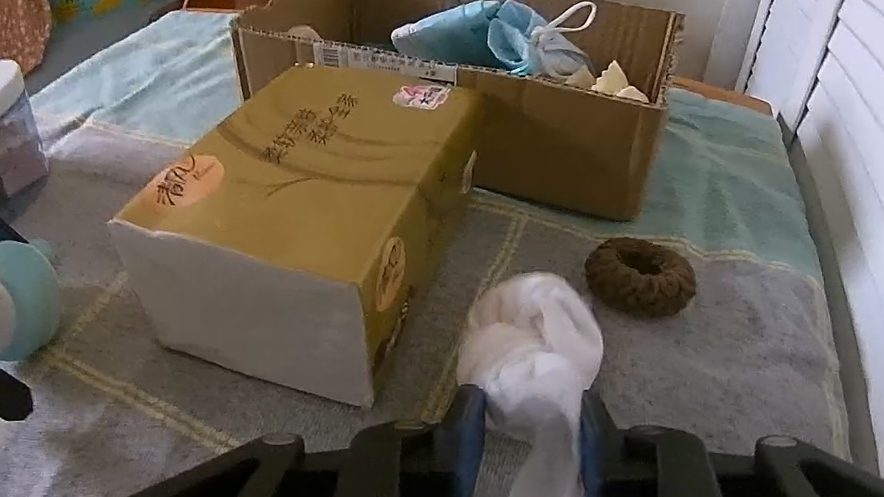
Input: narrower than 2.6 centimetres, the brown scrunchie @ (632, 287)?
Output: No.
Input: Which is further into the scene, the white cloth @ (530, 345) or the pale blue toy @ (18, 323)?
Output: pale blue toy
Input: The brown scrunchie @ (632, 287) or the cardboard box @ (276, 254), farther from camera?
Output: brown scrunchie
Input: What's the spatial distance between the brown scrunchie @ (632, 287) and the white cloth @ (530, 345), in centimetres? Round it. Digits only.
Output: 9
